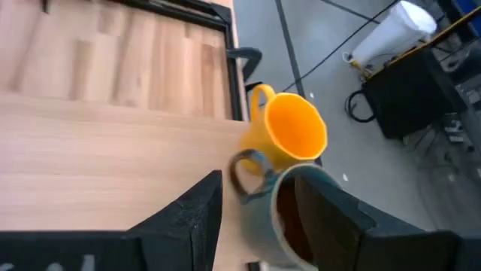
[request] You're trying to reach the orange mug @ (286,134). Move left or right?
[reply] My answer: right.
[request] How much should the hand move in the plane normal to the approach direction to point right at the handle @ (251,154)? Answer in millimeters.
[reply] Move 2 mm right and 51 mm down.
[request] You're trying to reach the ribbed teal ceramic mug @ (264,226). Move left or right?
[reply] My answer: right.
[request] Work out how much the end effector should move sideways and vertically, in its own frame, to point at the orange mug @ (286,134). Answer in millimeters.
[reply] It's 56 mm right and 63 mm down.
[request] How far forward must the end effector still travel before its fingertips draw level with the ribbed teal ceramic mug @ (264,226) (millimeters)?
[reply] Still 90 mm.
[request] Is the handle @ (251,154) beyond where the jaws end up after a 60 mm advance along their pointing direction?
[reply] yes
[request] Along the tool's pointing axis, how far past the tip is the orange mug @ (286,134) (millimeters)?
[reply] 228 mm or so.
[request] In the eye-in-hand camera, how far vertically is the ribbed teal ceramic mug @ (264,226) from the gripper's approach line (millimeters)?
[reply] Just 106 mm down.
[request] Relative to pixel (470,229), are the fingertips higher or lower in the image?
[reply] The fingertips are higher in the image.
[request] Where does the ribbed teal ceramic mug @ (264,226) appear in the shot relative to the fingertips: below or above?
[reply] The ribbed teal ceramic mug @ (264,226) appears below the fingertips in the shot.
